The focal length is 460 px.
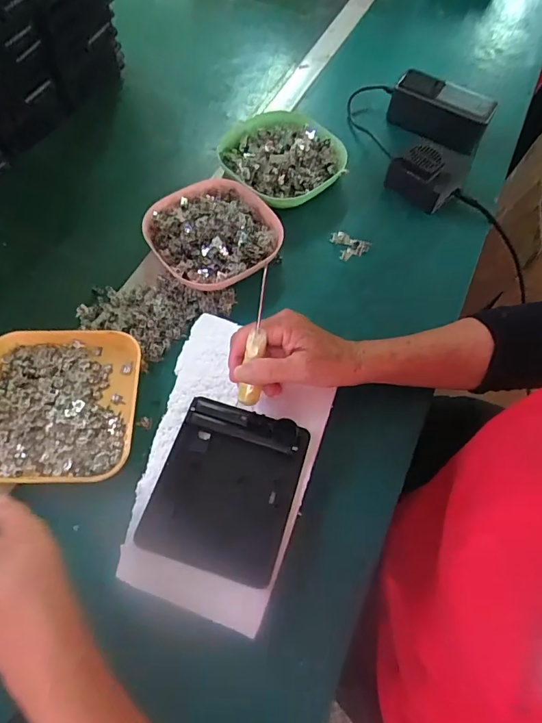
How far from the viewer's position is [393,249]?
0.542m

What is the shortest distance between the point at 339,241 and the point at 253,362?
0.779ft

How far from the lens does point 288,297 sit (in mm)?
494

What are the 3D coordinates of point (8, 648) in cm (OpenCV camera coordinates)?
(-14.3, 15.7, 25.3)

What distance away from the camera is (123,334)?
0.451 m

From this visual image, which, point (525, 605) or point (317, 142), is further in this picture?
point (317, 142)

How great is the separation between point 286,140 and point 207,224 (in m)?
0.177

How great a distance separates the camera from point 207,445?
40.4 cm

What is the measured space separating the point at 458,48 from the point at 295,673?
2.907 feet

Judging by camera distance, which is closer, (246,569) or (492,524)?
(492,524)

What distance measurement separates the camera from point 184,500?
38.2 cm

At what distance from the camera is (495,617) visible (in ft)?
0.944

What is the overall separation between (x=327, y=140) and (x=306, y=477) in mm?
422

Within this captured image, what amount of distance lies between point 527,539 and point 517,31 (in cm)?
85.9

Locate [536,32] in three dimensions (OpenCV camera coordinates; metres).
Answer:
(0.446, -0.552, 0.777)

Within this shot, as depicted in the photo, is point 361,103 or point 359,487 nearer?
point 359,487

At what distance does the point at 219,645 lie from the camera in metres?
0.352

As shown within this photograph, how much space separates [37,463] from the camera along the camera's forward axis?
39.5 centimetres

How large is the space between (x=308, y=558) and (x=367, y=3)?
3.022ft

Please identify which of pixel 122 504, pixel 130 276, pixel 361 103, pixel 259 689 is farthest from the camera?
pixel 361 103

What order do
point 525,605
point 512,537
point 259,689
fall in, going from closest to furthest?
point 525,605 → point 512,537 → point 259,689

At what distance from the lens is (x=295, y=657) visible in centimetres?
35.3

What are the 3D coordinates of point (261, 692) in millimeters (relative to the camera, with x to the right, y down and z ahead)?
(-7, 240, 335)
